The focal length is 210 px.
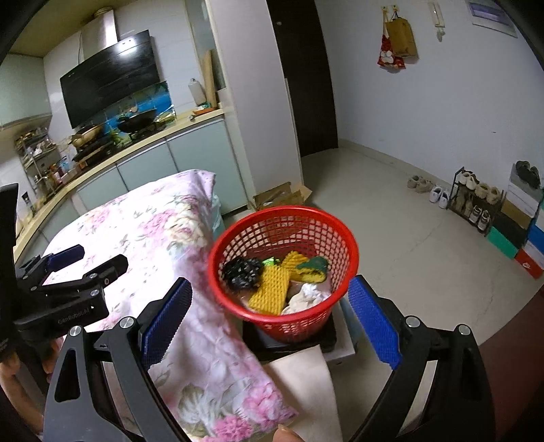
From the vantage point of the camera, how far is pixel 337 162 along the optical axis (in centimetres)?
200.4

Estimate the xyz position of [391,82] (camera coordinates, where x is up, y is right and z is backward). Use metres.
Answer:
(1.224, 1.057, -1.285)

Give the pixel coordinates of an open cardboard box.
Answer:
[282, 196]

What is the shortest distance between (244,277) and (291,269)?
0.076 m

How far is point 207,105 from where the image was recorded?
127.1cm

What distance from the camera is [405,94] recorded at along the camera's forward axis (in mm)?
1229

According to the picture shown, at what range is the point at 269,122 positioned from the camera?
1.044m

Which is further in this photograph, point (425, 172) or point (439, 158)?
point (425, 172)

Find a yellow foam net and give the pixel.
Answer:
[272,289]

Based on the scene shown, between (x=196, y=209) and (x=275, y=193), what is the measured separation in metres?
0.891

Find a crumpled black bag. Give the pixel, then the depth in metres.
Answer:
(243, 270), 0.300 metres

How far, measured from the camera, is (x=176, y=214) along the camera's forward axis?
1.256 ft

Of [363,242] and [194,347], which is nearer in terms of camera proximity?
[194,347]

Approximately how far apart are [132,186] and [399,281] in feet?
5.362

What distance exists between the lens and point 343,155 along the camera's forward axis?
2.130 metres

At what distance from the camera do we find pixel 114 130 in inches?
50.07

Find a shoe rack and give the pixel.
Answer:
[475, 200]

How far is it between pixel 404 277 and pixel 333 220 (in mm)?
869

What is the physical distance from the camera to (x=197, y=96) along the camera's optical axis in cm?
139.0

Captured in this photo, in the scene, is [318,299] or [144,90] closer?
[318,299]

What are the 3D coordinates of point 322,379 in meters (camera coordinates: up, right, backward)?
(-0.231, 0.079, -0.239)
